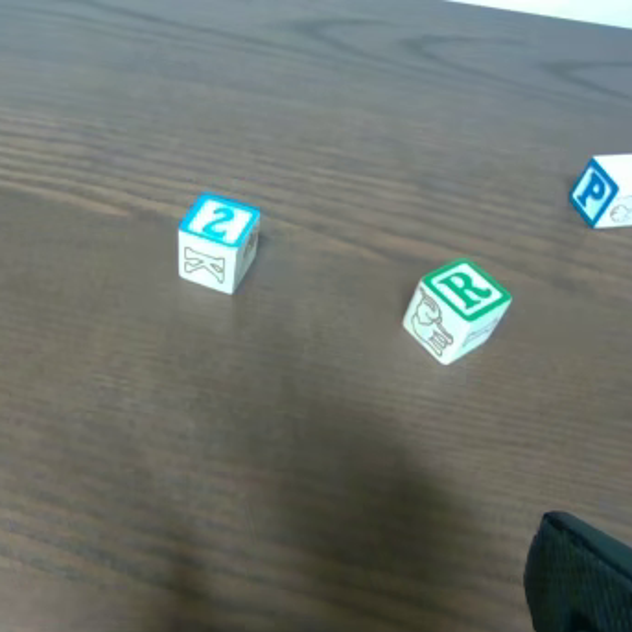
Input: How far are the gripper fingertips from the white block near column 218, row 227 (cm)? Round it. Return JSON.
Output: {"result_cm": 19}
